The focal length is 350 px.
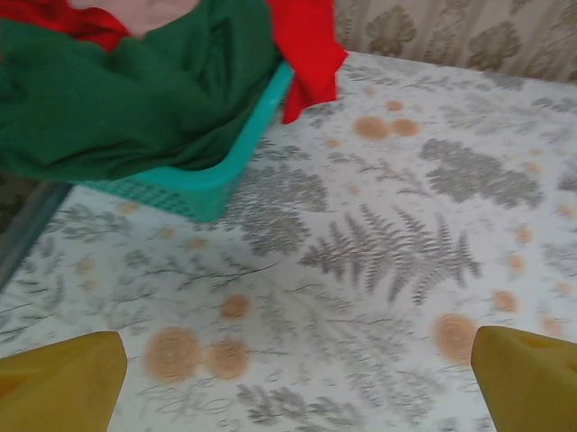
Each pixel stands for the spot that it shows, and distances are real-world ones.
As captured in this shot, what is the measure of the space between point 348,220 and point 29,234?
0.283m

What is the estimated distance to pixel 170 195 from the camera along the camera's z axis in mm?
263

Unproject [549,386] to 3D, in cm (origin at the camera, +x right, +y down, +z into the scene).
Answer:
(4.9, 3.3, 6.7)

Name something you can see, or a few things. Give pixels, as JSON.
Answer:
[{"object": "teal mesh basket", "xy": [225, 184]}]

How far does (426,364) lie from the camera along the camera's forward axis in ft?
0.846

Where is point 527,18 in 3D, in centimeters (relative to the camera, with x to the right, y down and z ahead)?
(29.9, -25.1, 44.1)

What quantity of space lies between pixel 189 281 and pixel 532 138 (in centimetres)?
41.2

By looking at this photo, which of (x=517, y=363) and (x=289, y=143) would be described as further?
(x=289, y=143)

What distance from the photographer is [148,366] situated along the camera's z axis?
0.807 ft

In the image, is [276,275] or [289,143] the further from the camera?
[289,143]

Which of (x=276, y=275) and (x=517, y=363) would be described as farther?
(x=276, y=275)

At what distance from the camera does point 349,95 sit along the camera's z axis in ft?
1.417

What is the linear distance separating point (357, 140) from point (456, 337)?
0.220 metres

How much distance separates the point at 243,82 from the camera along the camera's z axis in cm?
24.0

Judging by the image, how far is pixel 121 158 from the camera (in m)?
0.202

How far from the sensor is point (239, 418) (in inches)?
9.11

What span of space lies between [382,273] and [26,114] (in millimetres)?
273

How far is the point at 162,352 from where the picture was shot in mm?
252
